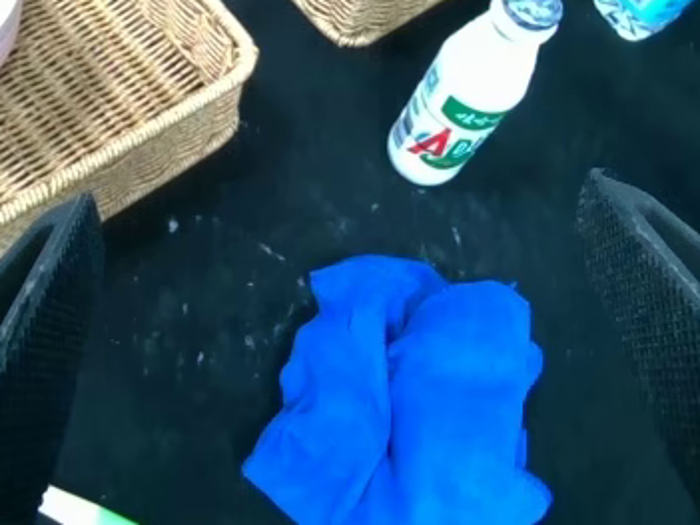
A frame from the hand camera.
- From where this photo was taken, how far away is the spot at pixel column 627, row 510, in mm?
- around 381 mm
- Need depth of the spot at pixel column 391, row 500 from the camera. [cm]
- around 31.1 cm
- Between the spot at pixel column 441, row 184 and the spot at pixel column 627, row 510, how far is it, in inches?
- around 8.5 in
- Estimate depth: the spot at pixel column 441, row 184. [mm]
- around 431 mm
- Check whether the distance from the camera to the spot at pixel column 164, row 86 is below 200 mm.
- no
